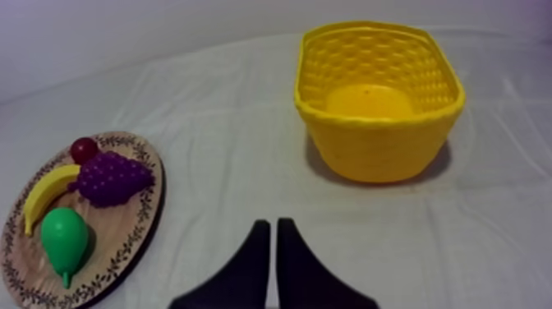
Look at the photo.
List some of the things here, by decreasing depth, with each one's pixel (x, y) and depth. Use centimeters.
1. yellow plastic basket: [378, 102], 44.8 cm
2. red toy cherry: [83, 149], 40.1 cm
3. yellow toy banana: [55, 182], 37.2 cm
4. purple toy grapes: [110, 178], 34.2 cm
5. wooden plate: [118, 233], 33.0 cm
6. green toy pear: [64, 232], 28.7 cm

